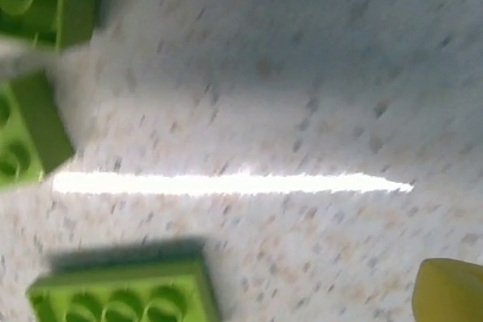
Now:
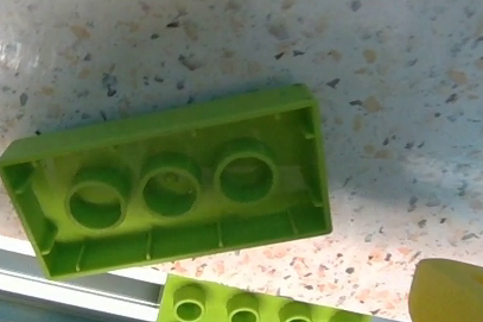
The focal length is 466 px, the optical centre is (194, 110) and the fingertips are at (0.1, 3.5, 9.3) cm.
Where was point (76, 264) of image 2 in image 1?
out of view
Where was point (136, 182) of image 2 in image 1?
[103, 309]
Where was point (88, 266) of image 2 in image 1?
out of view
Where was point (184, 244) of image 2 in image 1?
out of view
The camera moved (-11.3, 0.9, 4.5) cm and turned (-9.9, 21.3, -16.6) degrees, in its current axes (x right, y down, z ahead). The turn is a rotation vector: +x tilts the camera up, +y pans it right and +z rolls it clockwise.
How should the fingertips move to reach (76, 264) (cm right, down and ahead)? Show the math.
Same point in image 1: out of view, so can't triangulate
Depth ≈ 10.9 cm
Right of the camera = (x - centre x) * depth / focal length = (76 - 194) * 10.9 / 466 = -2.8 cm
Down from the camera = (y - centre y) * depth / focal length = (264 - 110) * 10.9 / 466 = 3.6 cm
From the fingertips = (right, down, depth) - fingertips = (-2.8, 3.6, 10.9) - (0.1, 3.5, 9.3) = (-2.9, 0.1, 1.6) cm
Between the fingers? maybe
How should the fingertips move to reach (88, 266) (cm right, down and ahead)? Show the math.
Same point in image 1: out of view, so can't triangulate
Depth ≈ 10.9 cm
Right of the camera = (x - centre x) * depth / focal length = (88 - 194) * 10.9 / 466 = -2.5 cm
Down from the camera = (y - centre y) * depth / focal length = (266 - 110) * 10.9 / 466 = 3.6 cm
From the fingertips = (right, down, depth) - fingertips = (-2.5, 3.6, 10.9) - (0.1, 3.5, 9.3) = (-2.6, 0.1, 1.6) cm
Between the fingers? maybe
